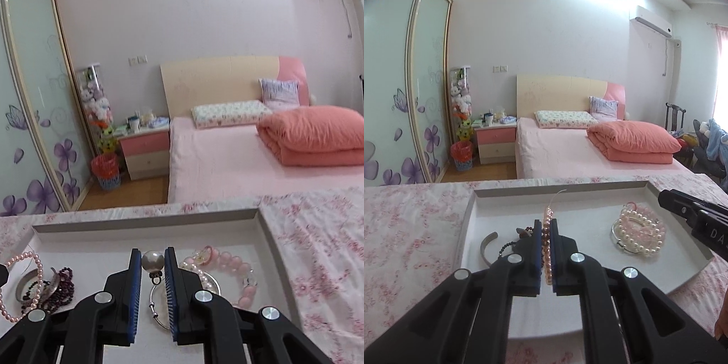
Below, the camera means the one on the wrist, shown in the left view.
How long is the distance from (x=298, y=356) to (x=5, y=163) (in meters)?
1.440

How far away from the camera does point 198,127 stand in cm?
168.2

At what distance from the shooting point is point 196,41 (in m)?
1.775

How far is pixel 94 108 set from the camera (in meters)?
1.860

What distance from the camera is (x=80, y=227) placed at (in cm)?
27.1

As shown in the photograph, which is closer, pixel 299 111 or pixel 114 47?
pixel 299 111

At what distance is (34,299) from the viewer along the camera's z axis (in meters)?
0.175

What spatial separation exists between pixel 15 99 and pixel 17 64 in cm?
26.0

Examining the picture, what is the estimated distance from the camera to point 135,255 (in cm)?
10.9

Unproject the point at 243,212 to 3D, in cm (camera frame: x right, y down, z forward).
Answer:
(7.5, 3.5, 25.6)

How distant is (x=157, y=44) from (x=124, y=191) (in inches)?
56.57

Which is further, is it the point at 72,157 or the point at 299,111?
the point at 72,157

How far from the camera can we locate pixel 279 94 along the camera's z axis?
180.2cm

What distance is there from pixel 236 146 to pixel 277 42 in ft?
4.777

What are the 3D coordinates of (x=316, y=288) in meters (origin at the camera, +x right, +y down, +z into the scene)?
(0.143, 0.104, 0.174)

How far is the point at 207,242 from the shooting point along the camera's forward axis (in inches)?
9.95

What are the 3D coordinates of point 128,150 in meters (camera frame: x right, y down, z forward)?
(-0.470, -0.286, 1.922)

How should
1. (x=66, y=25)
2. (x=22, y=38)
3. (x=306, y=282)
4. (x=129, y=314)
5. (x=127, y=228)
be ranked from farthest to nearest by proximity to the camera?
(x=66, y=25)
(x=22, y=38)
(x=127, y=228)
(x=306, y=282)
(x=129, y=314)

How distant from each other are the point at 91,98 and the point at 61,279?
1.961 meters

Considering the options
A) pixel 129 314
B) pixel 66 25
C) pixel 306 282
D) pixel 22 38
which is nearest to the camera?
pixel 129 314

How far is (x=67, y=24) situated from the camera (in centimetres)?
158.0

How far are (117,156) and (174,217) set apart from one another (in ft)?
6.064

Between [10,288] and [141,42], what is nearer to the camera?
[10,288]
